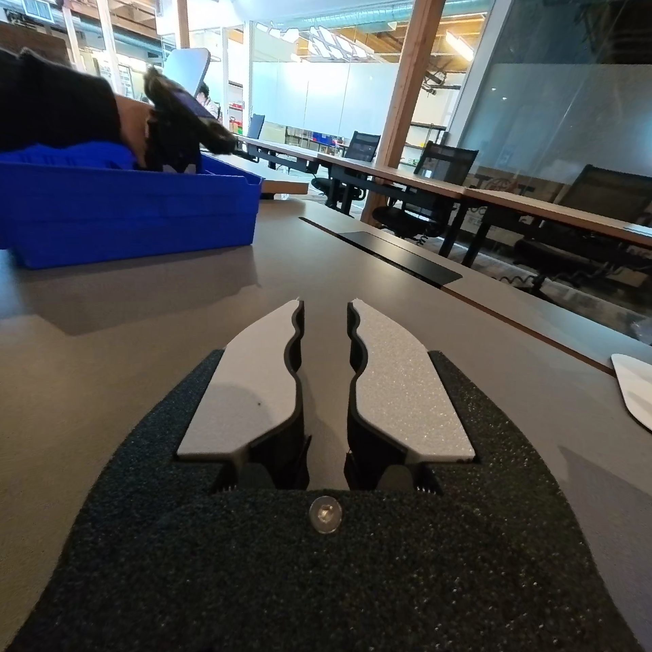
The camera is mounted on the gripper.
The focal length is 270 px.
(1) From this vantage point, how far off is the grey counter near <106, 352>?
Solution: 0.213 metres or so.
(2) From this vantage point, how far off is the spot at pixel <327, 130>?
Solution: 4.577 metres or so.
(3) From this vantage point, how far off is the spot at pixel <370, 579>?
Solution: 0.041 metres or so.
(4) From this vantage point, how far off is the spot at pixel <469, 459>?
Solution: 0.061 metres or so.
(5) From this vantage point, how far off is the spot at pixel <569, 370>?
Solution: 0.315 metres or so.
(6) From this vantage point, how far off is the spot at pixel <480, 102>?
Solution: 3.092 metres or so.
